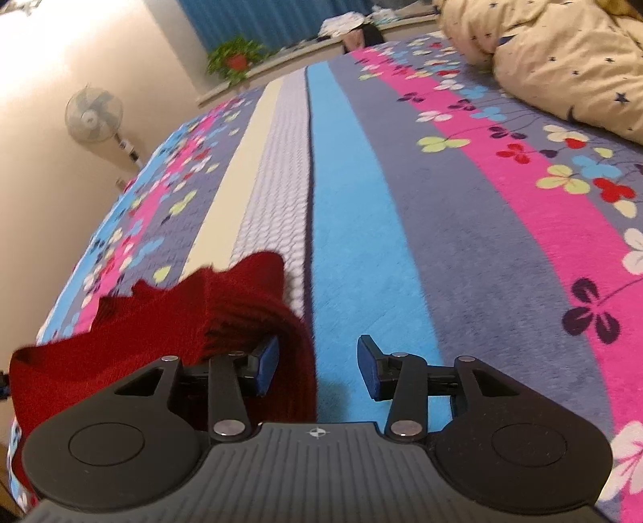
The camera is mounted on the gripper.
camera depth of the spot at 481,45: 42 cm
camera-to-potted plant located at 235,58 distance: 169 cm
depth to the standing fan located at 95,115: 137 cm
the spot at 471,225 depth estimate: 28 cm
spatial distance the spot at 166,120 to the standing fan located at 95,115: 56 cm
